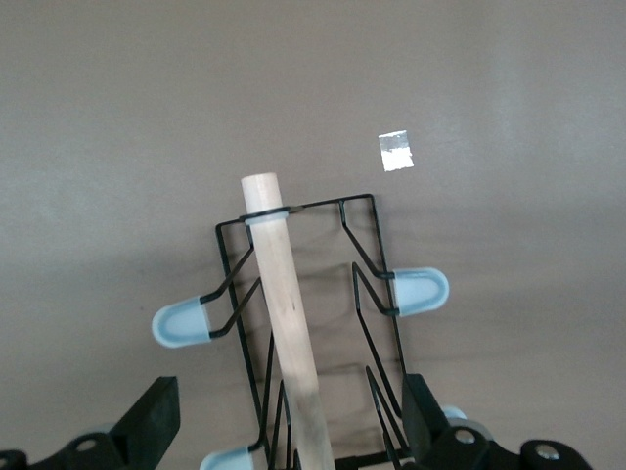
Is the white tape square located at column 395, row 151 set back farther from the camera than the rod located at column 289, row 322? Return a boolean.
True
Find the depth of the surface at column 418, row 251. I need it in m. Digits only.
0.315
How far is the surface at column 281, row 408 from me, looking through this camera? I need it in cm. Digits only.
32.7
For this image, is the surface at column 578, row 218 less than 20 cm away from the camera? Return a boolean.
False
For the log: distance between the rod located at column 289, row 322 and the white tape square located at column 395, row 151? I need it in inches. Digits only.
8.2
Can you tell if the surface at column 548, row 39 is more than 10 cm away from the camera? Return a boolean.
True
